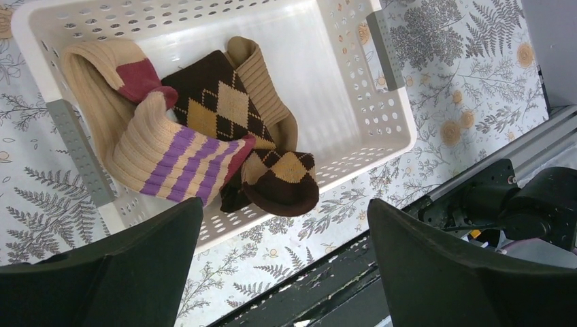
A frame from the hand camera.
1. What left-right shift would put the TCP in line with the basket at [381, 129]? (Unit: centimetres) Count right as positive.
10.9
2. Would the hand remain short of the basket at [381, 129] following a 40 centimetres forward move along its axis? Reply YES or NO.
NO.
